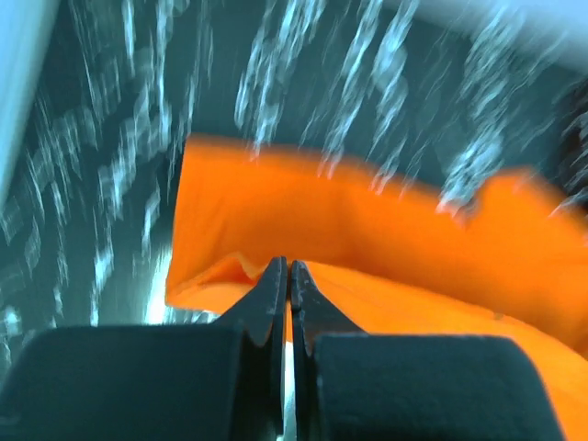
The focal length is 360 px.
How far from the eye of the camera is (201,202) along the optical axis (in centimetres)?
38.2

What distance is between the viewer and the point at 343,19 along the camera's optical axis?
0.411 m

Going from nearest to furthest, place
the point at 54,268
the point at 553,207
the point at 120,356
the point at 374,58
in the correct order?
the point at 120,356
the point at 54,268
the point at 374,58
the point at 553,207

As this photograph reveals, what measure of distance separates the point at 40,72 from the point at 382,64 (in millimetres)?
366

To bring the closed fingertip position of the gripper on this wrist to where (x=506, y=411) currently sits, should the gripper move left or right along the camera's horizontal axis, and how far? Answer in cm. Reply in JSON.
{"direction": "right", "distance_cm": 2.0}

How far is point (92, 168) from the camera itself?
0.365 meters

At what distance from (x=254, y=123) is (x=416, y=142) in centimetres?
19.2

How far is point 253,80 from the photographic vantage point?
0.393 meters

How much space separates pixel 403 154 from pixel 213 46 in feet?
0.808

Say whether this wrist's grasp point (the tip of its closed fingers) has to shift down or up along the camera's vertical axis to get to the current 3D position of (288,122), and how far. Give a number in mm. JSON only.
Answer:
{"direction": "up", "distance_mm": 132}

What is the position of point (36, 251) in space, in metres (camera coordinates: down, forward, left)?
(0.028, 0.356, 0.261)

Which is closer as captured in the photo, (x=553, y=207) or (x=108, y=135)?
(x=108, y=135)

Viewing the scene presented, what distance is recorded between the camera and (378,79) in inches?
16.43

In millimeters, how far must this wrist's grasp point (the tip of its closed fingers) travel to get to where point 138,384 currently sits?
118

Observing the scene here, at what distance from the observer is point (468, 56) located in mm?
437

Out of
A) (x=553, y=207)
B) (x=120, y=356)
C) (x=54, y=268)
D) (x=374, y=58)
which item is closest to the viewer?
(x=120, y=356)

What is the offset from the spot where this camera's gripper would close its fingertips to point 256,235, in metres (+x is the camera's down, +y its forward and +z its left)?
(-0.006, 0.245, 0.040)

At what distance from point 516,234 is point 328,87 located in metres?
0.295

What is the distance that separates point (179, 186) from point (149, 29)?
169 mm

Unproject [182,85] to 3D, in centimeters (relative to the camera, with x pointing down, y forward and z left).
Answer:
(-14.8, 38.1, 12.1)

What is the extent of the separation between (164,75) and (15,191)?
0.190 meters

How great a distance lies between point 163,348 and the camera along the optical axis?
3.7cm

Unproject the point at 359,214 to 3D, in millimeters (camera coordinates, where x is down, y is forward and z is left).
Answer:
(-11, 408, -73)

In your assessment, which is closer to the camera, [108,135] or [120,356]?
[120,356]

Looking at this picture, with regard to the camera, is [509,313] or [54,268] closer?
[54,268]

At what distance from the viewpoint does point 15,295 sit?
353 millimetres

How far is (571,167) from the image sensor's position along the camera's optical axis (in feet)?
1.511
